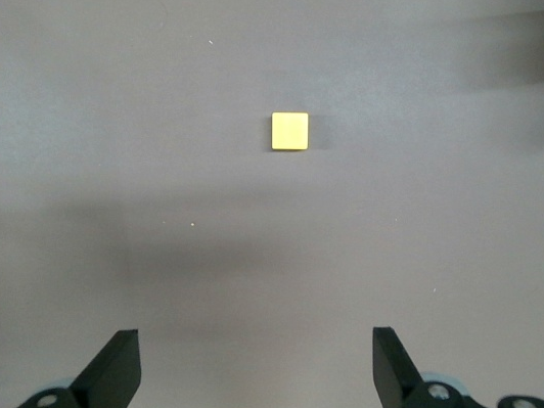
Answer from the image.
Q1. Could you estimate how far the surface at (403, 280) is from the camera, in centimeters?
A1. 61.7 cm

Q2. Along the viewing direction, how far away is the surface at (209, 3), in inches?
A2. 22.3 in

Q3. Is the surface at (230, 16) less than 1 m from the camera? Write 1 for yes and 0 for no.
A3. 1

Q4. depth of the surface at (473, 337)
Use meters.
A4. 0.626 m

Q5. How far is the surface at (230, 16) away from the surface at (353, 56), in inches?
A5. 7.4 in

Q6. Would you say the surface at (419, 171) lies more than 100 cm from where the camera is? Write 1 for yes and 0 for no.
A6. 0

